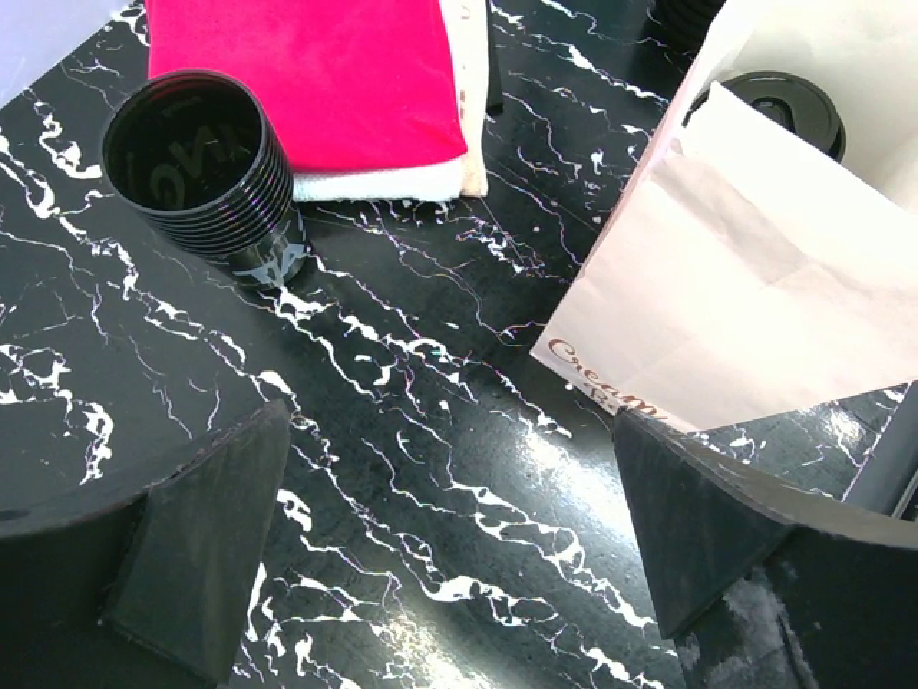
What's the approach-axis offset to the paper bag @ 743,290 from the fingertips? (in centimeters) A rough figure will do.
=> approx. 6 cm
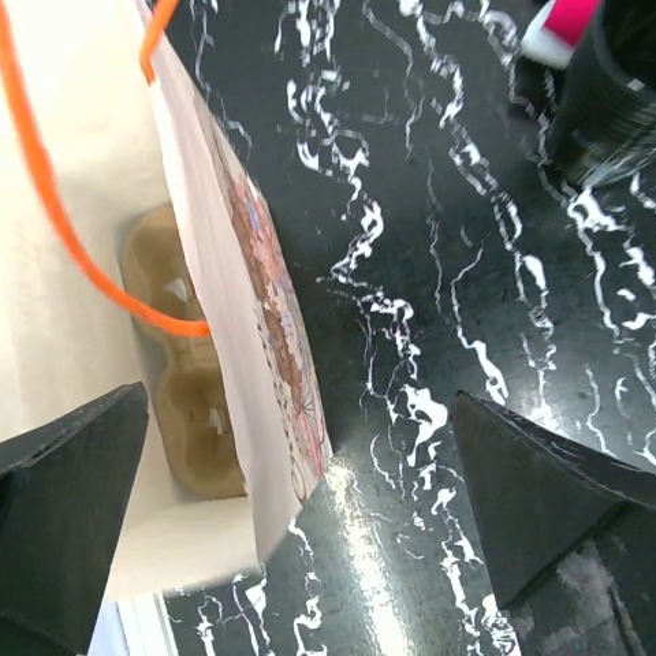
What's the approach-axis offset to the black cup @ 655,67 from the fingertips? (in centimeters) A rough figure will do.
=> approx. 25 cm
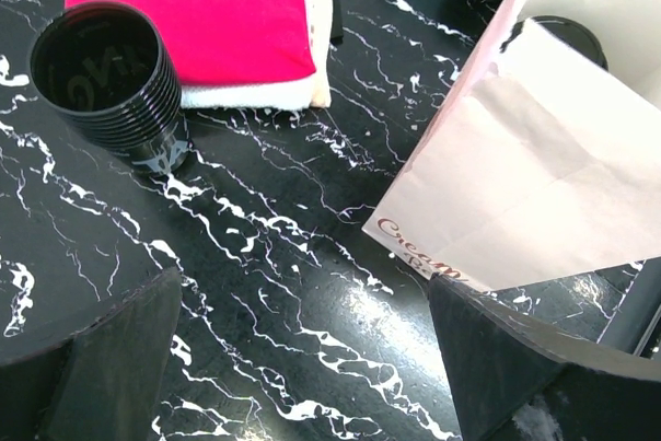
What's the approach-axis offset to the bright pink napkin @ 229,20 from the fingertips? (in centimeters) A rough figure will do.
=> approx. 32 cm
